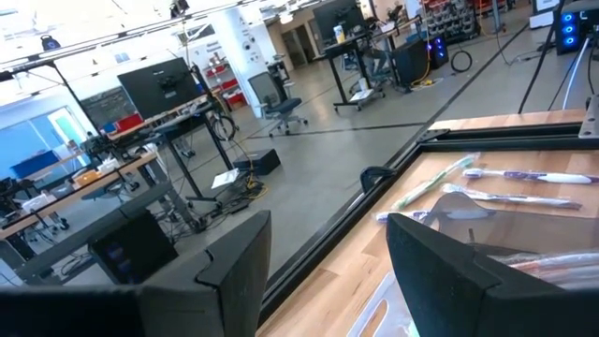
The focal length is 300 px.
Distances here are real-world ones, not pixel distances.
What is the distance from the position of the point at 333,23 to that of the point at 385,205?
12.812 feet

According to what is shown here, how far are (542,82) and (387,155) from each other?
1.61m

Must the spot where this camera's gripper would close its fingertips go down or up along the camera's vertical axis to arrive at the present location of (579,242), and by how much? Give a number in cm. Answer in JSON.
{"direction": "down", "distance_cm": 6.7}

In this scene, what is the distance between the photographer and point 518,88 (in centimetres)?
288.1

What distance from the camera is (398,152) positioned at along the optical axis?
9.103ft

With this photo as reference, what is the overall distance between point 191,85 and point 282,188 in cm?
136.9

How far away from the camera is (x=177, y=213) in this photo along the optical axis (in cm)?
309.0

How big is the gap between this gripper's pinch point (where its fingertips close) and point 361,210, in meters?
0.48

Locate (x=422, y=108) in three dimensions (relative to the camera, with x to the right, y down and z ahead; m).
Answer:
(1.376, -0.722, 3.454)

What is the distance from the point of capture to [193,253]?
254.2 cm

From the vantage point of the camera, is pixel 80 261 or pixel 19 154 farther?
pixel 19 154

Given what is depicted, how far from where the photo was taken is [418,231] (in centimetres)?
8.8

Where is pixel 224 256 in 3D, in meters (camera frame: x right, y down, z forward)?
(-0.018, 0.020, 0.071)

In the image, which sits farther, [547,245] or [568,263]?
[547,245]

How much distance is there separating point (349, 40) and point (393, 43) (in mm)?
928

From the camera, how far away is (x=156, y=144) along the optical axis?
10.696ft

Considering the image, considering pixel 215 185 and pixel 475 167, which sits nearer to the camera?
pixel 475 167

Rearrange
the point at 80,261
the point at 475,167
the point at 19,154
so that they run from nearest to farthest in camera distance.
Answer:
1. the point at 475,167
2. the point at 80,261
3. the point at 19,154

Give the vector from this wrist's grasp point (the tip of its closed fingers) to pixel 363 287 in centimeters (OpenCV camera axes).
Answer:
(7.6, 14.4, 31.4)

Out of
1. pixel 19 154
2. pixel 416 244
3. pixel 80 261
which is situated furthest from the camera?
pixel 19 154

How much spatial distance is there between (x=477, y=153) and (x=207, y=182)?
3.56 m

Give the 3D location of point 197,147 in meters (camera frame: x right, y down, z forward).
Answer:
(-1.821, -0.416, 5.289)

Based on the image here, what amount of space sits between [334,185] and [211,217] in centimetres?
130.7

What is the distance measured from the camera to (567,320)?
0.04 meters

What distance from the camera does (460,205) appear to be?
0.41 metres

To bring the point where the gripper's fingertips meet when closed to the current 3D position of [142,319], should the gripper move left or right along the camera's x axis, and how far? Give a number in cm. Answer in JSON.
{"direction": "left", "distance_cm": 2.9}

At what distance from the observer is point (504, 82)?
3.15 metres
